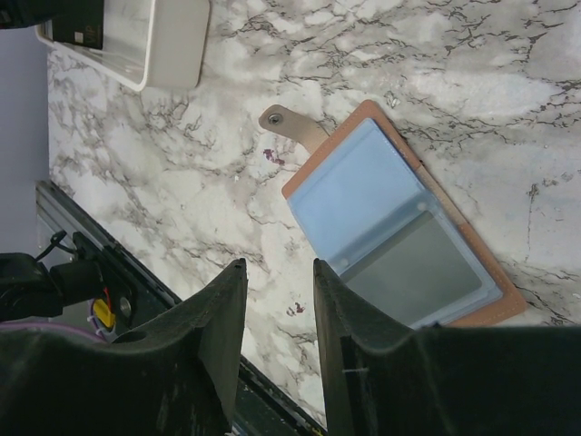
Q1. Suppose you drive the end effector forward by 40 cm. Would you still come up short of the white tray at (x=154, y=38)? Answer yes or no.
A1. No.

Q2. Relative to my fingertips, how far to the side is the white tray at (x=154, y=38), in cm? Reply in plain English.
A2. Best guess: 10.5 cm left.

